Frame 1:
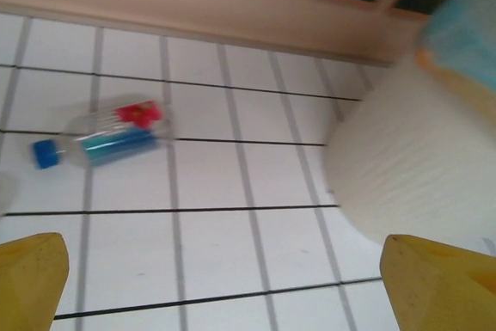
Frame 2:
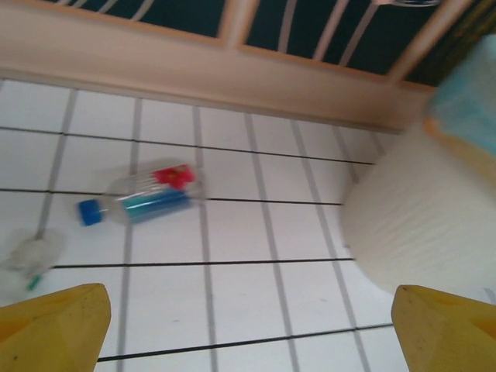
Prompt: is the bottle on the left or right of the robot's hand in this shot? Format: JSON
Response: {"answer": "left"}

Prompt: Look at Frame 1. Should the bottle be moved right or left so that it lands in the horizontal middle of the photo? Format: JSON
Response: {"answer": "right"}

